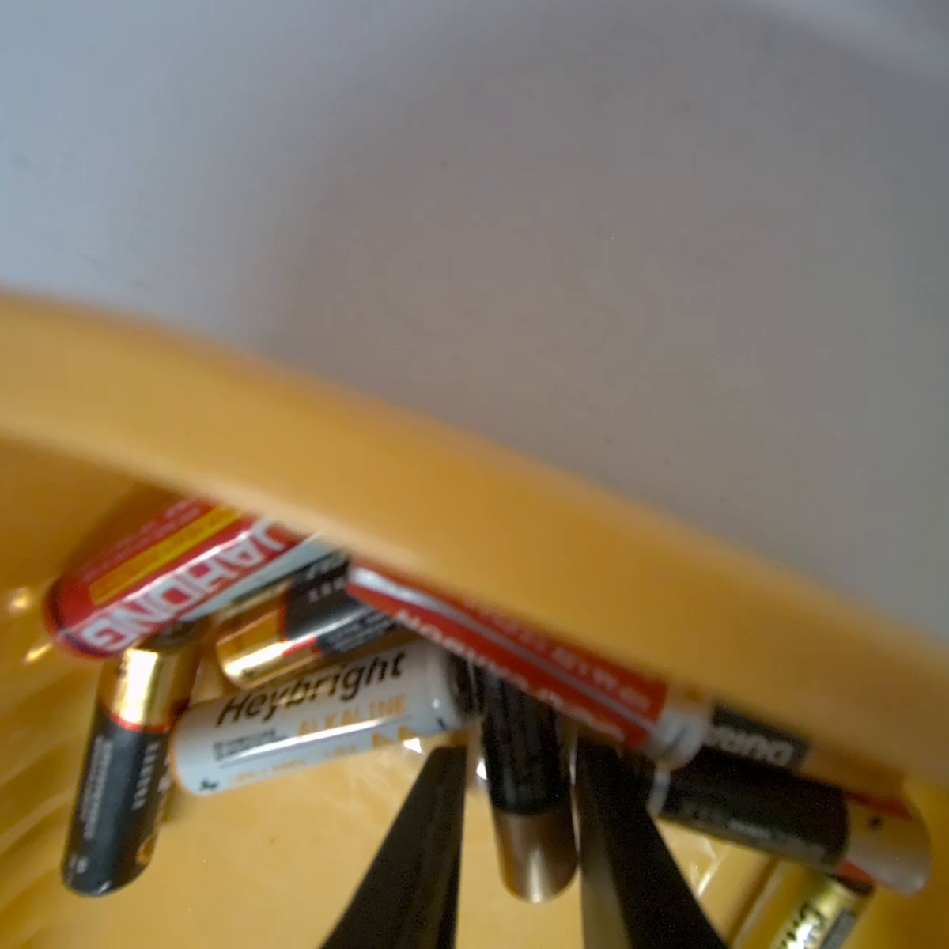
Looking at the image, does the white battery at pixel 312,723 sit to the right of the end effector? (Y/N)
N
